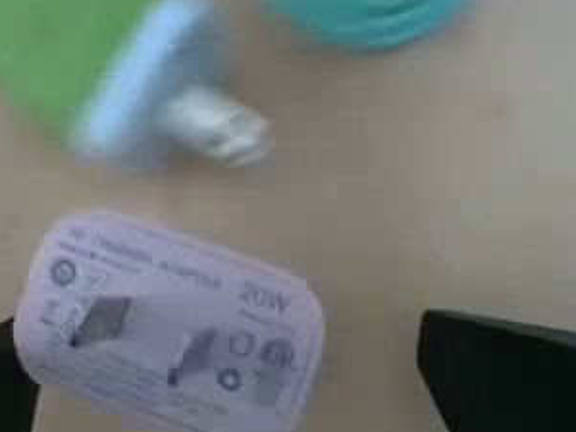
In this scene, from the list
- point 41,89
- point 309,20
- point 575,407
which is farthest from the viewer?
point 309,20

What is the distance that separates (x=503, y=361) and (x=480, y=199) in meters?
0.046

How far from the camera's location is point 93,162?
0.436 ft

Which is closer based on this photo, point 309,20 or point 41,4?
point 41,4

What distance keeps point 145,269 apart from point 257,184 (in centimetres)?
5.0

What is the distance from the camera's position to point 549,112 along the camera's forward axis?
13.1 centimetres

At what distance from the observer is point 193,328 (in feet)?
0.278

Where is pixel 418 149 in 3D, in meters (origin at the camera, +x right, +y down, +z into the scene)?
(0.025, -0.013, 0.131)

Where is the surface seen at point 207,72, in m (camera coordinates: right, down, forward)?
(-0.015, -0.027, 0.117)

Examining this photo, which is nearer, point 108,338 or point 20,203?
point 108,338

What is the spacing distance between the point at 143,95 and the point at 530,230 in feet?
0.255

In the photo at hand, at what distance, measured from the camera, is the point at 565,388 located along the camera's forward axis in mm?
79

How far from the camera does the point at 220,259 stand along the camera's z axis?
0.281 ft

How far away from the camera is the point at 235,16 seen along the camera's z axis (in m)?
0.135

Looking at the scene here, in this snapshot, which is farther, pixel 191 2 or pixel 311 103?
pixel 311 103

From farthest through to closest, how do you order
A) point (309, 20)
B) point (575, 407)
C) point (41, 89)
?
1. point (309, 20)
2. point (41, 89)
3. point (575, 407)

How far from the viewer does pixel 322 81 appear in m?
0.133

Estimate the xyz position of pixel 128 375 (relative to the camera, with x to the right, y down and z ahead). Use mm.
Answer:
(-22, 22, 85)

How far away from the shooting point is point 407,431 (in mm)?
125

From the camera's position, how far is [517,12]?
0.133 m

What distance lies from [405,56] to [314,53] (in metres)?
0.018

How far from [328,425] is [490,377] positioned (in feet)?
0.140

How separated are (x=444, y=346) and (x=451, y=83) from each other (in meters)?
0.055
